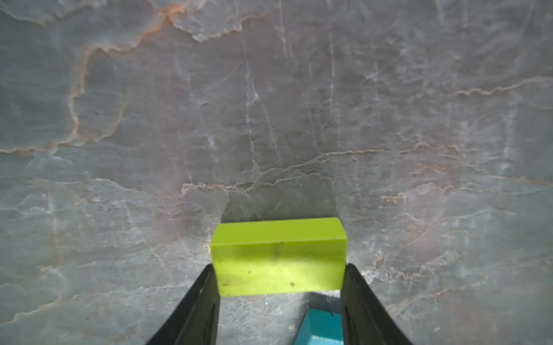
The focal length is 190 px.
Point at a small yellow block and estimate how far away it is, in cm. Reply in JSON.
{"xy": [275, 256], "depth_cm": 8.7}
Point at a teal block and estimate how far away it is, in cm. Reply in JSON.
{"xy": [321, 326], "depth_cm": 10.7}
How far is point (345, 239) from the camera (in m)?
0.085
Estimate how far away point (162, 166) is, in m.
0.089
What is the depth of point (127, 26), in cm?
7.3
